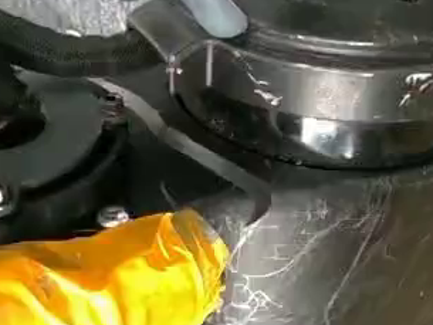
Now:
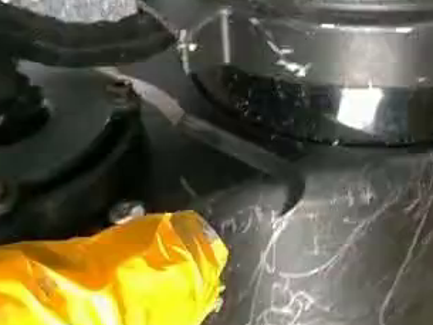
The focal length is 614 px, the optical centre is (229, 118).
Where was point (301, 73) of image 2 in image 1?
[274, 102]
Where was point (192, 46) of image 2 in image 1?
[179, 70]
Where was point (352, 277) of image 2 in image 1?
[304, 280]
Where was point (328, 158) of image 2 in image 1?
[292, 176]
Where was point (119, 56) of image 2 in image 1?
[110, 68]
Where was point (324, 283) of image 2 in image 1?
[280, 284]
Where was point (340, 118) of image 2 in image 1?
[304, 142]
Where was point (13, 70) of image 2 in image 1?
[12, 77]
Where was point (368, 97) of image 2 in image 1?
[330, 127]
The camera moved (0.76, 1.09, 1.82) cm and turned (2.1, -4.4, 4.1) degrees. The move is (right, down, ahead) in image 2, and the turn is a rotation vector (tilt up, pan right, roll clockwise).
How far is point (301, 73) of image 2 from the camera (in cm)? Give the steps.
Same point in image 1: (274, 102)
Lens distortion: small
Corrected for the turn = (274, 102) rotated by (-2.1, 4.4, -4.1) degrees = (321, 120)
Shift in y = 120 − 73 = 47 px
Pixels from centre = 120 − 118 = 2 px
Depth = (focal length × move down − pixels from centre × move ahead) / shift = (614 × 1.09 − 2 × 1.82) / 47 = (669.26 − 3.64) / 47 = 665.62 / 47 = 14.2 cm
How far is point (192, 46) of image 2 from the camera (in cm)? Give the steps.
Same point in image 1: (179, 70)
Lens distortion: small
Corrected for the turn = (179, 70) rotated by (-2.1, 4.4, -4.1) degrees = (224, 95)
Shift in y = 95 − 46 = 49 px
Pixels from centre = 95 − 118 = -23 px
Depth = (focal length × move down − pixels from centre × move ahead) / shift = (614 × 1.09 − (-23) × 1.82) / 49 = (669.26 − (-41.86)) / 49 = 711.12 / 49 = 14.5 cm
